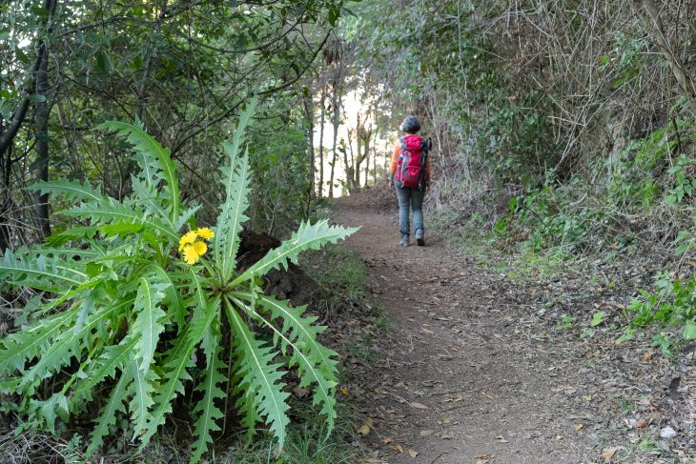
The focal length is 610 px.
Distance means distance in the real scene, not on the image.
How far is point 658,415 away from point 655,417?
4cm

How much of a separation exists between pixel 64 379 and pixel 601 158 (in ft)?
21.8

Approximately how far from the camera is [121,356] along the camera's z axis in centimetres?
306

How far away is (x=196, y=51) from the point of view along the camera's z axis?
16.0 feet

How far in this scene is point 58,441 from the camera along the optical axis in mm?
3381

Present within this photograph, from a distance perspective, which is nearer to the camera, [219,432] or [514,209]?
[219,432]

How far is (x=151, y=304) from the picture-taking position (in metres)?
2.90

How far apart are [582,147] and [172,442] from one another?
6197mm

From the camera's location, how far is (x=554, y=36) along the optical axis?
6676 millimetres

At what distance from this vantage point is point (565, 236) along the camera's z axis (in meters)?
7.31

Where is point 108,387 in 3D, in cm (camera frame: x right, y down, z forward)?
(-133, 86, 339)

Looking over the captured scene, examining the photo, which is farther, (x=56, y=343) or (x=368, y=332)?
(x=368, y=332)

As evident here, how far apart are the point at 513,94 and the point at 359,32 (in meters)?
4.46

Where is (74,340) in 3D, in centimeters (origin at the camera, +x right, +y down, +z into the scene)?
(-136, 54, 305)

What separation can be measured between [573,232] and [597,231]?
272 mm

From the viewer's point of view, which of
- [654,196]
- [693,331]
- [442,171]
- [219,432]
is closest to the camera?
[219,432]

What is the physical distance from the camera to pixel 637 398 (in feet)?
14.2

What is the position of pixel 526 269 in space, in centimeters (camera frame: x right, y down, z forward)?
(214, 45, 733)

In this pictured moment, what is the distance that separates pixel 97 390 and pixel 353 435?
1.58m

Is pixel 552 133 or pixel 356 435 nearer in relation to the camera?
pixel 356 435

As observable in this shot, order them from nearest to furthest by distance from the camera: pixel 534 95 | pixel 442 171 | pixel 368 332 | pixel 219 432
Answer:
pixel 219 432 → pixel 368 332 → pixel 534 95 → pixel 442 171

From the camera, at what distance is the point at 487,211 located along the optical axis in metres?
10.3

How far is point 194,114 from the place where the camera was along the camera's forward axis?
5711mm
